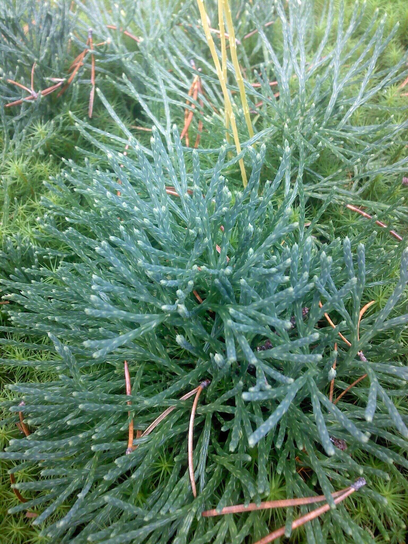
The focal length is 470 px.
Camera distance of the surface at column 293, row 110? ~17.9 cm
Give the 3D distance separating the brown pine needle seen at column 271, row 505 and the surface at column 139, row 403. ~4.6 cm
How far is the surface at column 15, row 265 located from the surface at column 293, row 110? ~12.1 cm
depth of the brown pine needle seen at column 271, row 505 ~12.6 cm
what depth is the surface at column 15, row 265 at ~18.0 cm
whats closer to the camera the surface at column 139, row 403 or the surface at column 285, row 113 the surface at column 139, row 403
